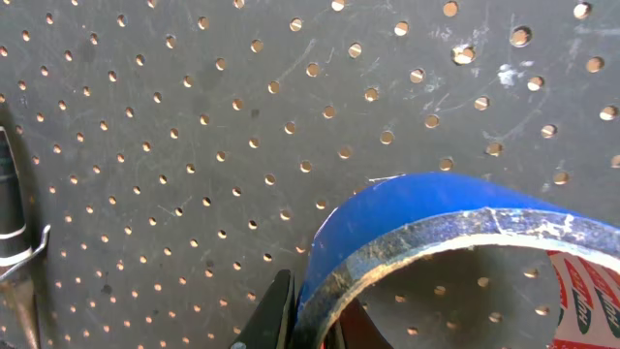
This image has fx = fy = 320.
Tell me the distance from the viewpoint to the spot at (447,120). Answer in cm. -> 12.8
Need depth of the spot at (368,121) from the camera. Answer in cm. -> 13.6
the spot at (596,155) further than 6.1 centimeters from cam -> Yes
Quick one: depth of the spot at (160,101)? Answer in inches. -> 6.2
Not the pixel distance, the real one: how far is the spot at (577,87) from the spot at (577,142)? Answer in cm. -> 2.0
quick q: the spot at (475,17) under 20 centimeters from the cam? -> Yes
